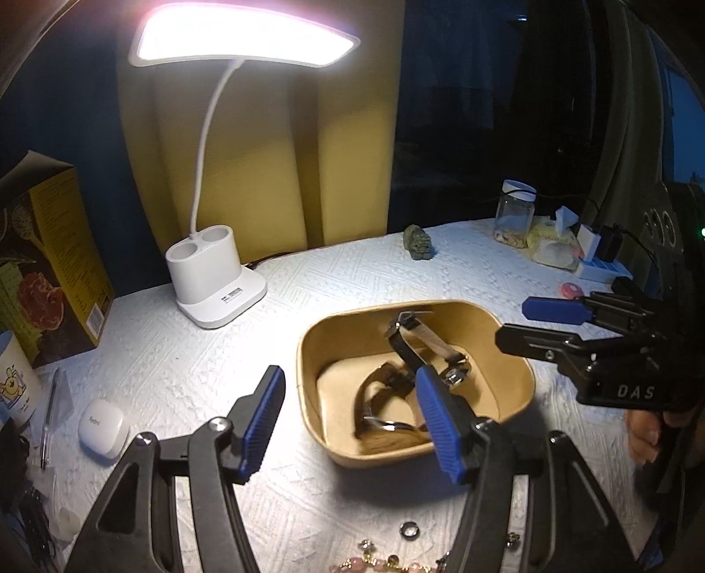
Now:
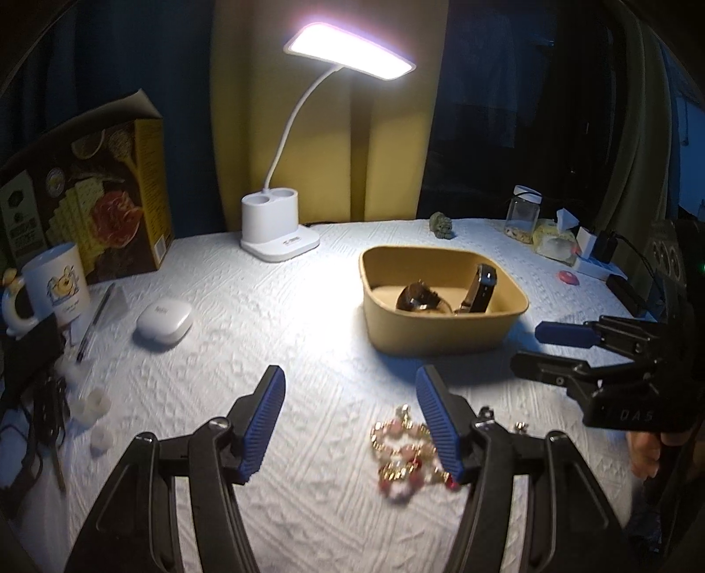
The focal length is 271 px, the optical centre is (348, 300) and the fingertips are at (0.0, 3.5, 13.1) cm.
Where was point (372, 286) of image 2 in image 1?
[325, 368]
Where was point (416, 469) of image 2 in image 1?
out of view
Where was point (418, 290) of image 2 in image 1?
[384, 375]
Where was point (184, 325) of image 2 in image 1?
[120, 436]
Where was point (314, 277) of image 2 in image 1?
[256, 351]
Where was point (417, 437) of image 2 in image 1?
[383, 570]
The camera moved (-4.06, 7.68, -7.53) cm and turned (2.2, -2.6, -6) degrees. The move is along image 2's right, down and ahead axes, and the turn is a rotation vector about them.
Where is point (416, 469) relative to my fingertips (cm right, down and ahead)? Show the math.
In image 1: out of view, so can't triangulate
Estimated depth ≈ 14.6 cm
Right of the camera ≈ 4.4 cm
Down from the camera ≈ 10.9 cm
From the fingertips = (right, down, depth) - fingertips = (4.4, 10.9, 14.6) - (0.0, 3.5, 13.1) = (4.4, 7.4, 1.5) cm
Is that point where the fingertips would close? no
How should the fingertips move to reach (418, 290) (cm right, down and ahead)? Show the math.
In image 1: (384, 375)
Lens distortion: small
Without the rotation = (384, 375) rotated by (-2.2, 2.6, 6) degrees = (388, 391)
Disparity in y = 391 - 290 = 101 px
Pixels from centre = 391 - 300 = 91 px
Depth = (focal length × move down - pixels from centre × move ahead) / disparity = (271 × 7.68 - 91 × (-7.53)) / 101 = (2081.28 - (-685.23)) / 101 = 2766.51 / 101 = 27.4 cm
Right of the camera = (x - centre x) × depth / focal length = (418 - 348) × 27.4 / 271 = 7.1 cm
Down from the camera = (y - centre y) × depth / focal length = (290 - 300) × 27.4 / 271 = -1.0 cm
From the fingertips = (right, down, depth) - fingertips = (7.1, -1.0, 27.4) - (0.0, 3.5, 13.1) = (7.1, -4.5, 14.3) cm
Is that point where the fingertips would close? no
